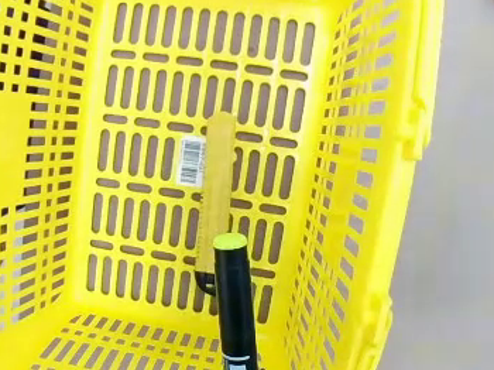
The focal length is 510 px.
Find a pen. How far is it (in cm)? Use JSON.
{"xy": [236, 350], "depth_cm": 13.0}
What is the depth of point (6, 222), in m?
0.329
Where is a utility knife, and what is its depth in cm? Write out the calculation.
Position in the image: (216, 188)
Endpoints: (208, 294), (220, 112)
Size in pixels = √((220 - 208)² + (294 - 112)²) = 182 px
Actual size ≈ 14.4 cm
Distance = focal length · actual size / size in pixels = 510 · 14.4 / 182 = 40.4 cm
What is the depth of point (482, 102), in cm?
36.5
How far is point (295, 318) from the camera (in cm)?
37.5
